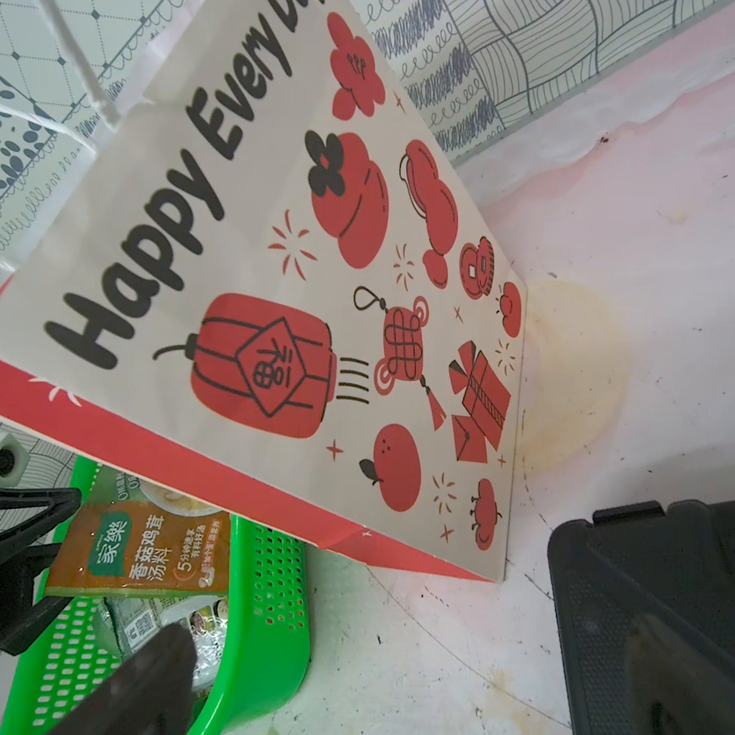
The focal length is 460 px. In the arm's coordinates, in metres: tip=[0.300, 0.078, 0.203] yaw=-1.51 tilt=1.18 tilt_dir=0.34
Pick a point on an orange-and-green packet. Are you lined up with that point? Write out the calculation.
Orange-and-green packet: pixel (139, 555)
Where the gripper would land, going straight down: (585, 692)
Offset right in the image ~ -0.270 m
Offset up in the image ~ 0.078 m
Image right, in the arm's axes = (cos(yaw), sin(yaw)) = (cos(-1.51), sin(-1.51)) = (0.061, -0.998)
Image up, in the arm's axes = (-sin(yaw), cos(yaw)) = (0.998, 0.061)
Move = offset right * image right + offset up * image up = -0.270 * (0.061, -0.998) + 0.078 * (0.998, 0.061) = (0.061, 0.274) m
Goal = tip + move = (0.300, 0.078) + (0.061, 0.274) = (0.361, 0.352) m
Length of the move = sqrt(0.061**2 + 0.274**2) = 0.281 m
Lined up (within 0.02 m)? 0.281 >= 0.02, so no
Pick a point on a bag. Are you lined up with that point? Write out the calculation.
Bag: pixel (251, 264)
Where the gripper would land, going straight down: (585, 692)
Offset right in the image ~ -0.042 m
Offset up in the image ~ 0.105 m
Image right, in the arm's axes = (cos(yaw), sin(yaw)) = (cos(-1.51), sin(-1.51)) = (0.061, -0.998)
Image up, in the arm's axes = (-sin(yaw), cos(yaw)) = (0.998, 0.061)
Move = offset right * image right + offset up * image up = -0.042 * (0.061, -0.998) + 0.105 * (0.998, 0.061) = (0.102, 0.048) m
Goal = tip + move = (0.300, 0.078) + (0.102, 0.048) = (0.402, 0.126) m
Length of the move = sqrt(0.102**2 + 0.048**2) = 0.113 m
Lined up (within 0.02 m)? 0.113 >= 0.02, so no
